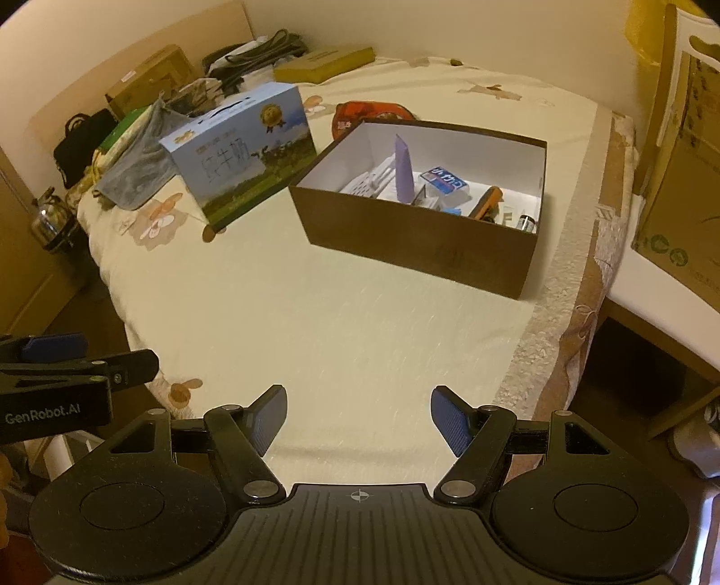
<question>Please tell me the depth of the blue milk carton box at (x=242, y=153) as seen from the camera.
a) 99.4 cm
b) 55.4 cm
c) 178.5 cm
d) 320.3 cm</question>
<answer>b</answer>
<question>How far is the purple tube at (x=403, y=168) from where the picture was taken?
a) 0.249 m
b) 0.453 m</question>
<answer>b</answer>
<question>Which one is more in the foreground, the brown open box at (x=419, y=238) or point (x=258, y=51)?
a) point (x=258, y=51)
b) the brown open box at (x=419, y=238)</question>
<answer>b</answer>
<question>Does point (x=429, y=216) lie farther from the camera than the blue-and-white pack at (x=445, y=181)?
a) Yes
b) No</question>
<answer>b</answer>
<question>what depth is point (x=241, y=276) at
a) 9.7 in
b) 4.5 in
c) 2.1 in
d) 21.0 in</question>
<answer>d</answer>
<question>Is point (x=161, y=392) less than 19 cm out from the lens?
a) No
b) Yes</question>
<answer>a</answer>
